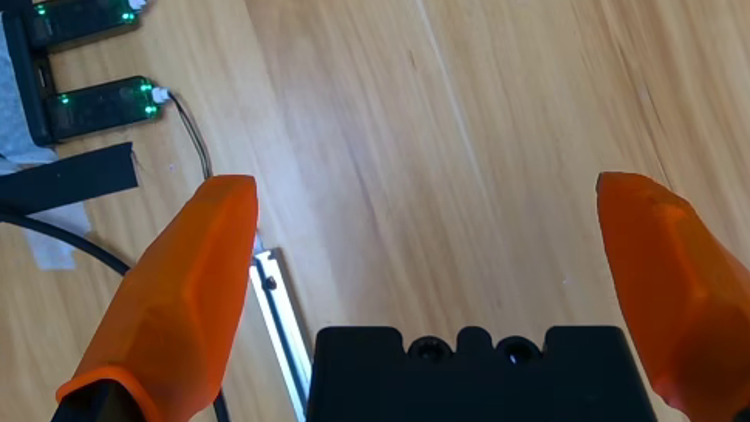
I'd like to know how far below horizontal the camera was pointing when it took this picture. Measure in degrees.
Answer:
87
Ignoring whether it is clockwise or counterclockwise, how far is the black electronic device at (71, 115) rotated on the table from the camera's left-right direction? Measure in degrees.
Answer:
13
